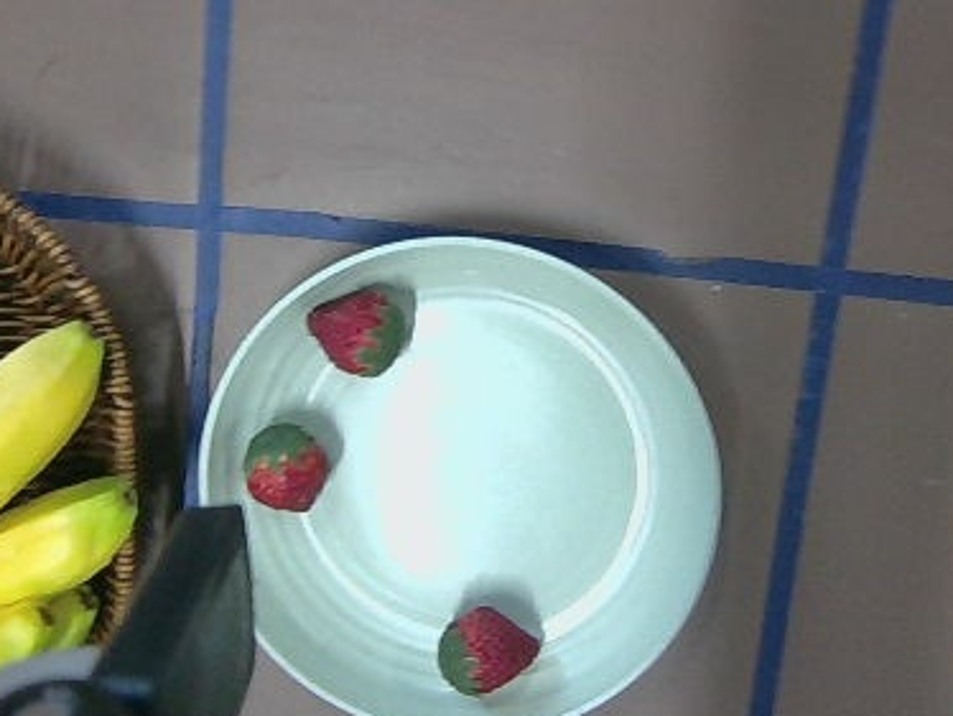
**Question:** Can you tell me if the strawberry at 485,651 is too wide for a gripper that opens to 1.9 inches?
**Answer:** No

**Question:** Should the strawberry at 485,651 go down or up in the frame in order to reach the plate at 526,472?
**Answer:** Up

